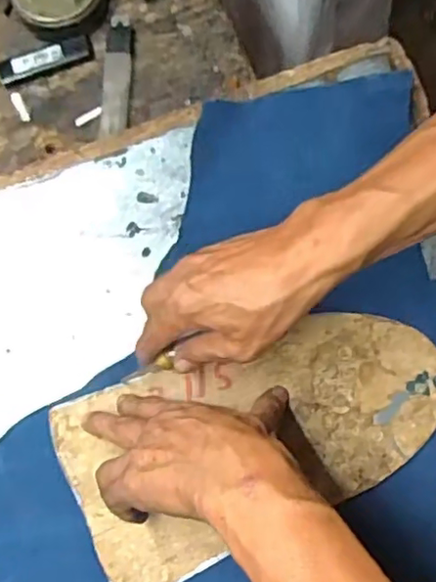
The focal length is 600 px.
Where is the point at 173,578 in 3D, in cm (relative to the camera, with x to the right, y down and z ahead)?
(-3.3, 20.3, 39.3)

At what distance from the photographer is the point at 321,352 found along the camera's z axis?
1.470ft

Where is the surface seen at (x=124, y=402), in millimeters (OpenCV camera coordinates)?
(-68, 86, 445)

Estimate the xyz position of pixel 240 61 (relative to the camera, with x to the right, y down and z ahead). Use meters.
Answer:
(0.025, -0.188, 0.591)

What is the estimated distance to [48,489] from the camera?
0.436 m

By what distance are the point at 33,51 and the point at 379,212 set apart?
0.383m

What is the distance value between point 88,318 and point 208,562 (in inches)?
8.26

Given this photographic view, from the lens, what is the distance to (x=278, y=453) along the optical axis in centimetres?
30.3

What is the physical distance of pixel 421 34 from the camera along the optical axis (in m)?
1.694

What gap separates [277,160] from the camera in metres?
0.501

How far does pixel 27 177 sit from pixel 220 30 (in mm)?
214

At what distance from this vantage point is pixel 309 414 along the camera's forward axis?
16.93 inches

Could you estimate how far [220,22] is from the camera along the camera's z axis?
0.605 m

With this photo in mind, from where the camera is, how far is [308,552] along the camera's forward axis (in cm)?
25.3

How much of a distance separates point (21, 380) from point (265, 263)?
225mm

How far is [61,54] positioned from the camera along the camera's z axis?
0.595 metres
